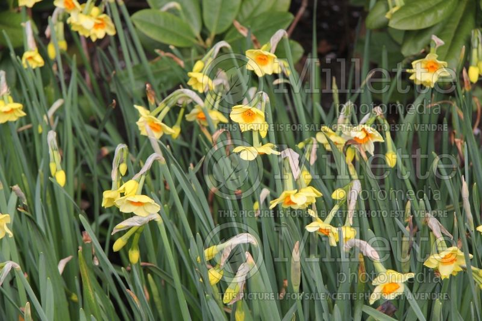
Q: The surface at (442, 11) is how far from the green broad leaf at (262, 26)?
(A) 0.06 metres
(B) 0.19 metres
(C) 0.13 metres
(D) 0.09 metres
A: (B) 0.19 metres
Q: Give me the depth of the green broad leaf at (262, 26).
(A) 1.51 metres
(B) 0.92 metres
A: (B) 0.92 metres
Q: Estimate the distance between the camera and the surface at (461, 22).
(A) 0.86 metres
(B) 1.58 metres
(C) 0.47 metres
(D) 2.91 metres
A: (A) 0.86 metres
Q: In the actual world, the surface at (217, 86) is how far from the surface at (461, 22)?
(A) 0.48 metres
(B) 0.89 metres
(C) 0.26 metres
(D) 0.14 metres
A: (C) 0.26 metres
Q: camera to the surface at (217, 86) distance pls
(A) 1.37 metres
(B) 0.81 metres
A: (B) 0.81 metres
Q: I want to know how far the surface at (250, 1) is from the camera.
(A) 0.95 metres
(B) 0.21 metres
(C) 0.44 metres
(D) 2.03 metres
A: (A) 0.95 metres
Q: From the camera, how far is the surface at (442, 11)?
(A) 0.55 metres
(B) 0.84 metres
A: (B) 0.84 metres
